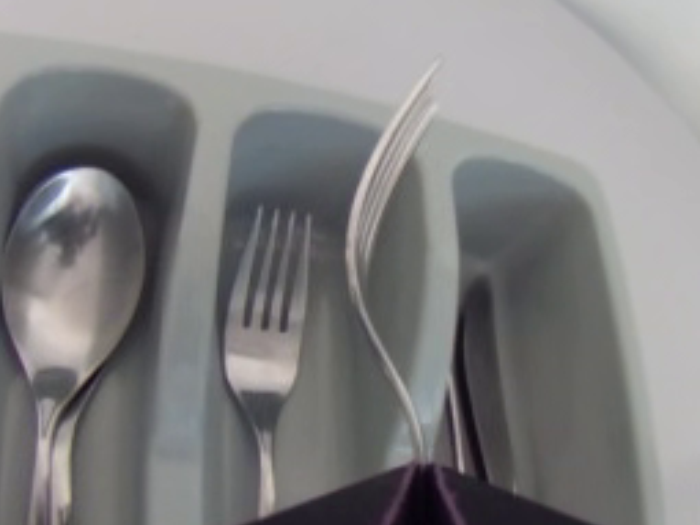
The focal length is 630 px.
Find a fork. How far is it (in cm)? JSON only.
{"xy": [270, 292], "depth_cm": 18.5}
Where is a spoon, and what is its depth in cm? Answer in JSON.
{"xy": [75, 246], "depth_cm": 15.6}
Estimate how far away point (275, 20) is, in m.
0.260
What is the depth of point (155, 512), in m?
0.122
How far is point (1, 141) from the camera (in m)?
0.133
